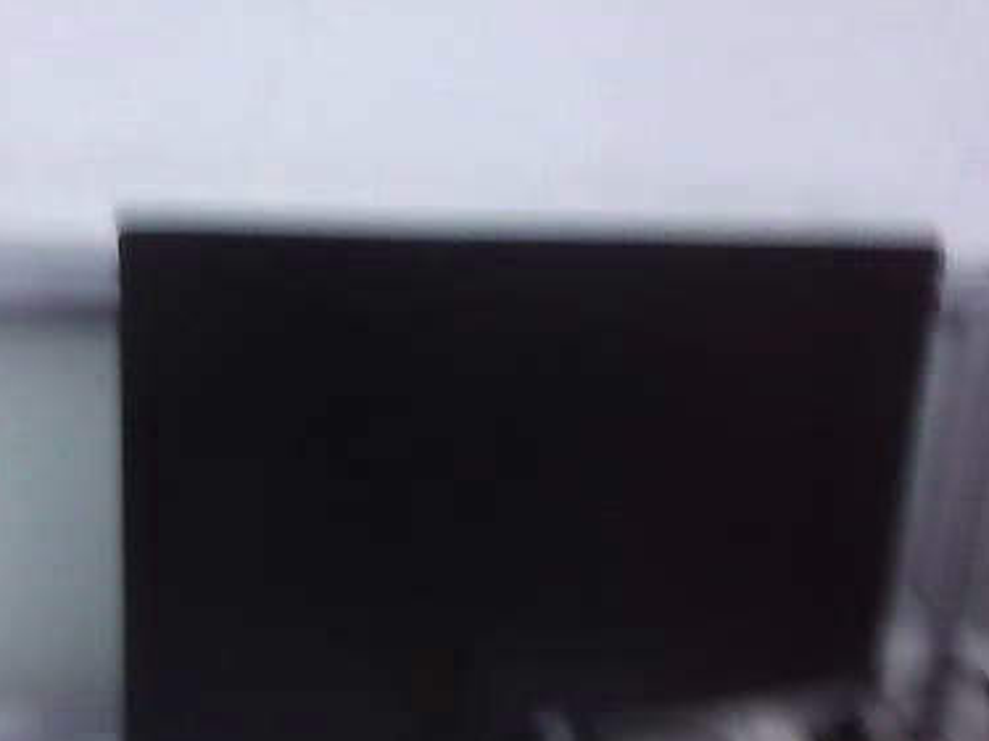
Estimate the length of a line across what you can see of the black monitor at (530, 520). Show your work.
Physical size ≈ 29.1 cm
Edges: (530, 241), (530, 721)
Apparent size = 721 - 241 = 480 px
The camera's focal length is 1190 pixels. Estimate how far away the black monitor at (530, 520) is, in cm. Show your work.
Depth = focal length · physical size / apparent size = 1190 · 29.1 / 480 = 72.1 cm
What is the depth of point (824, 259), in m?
0.720
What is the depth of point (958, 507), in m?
1.020
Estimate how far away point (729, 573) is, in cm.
76.6
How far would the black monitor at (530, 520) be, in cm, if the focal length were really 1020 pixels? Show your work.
Depth = focal length · physical size / apparent size = 1020 · 29.1 / 480 = 61.8 cm
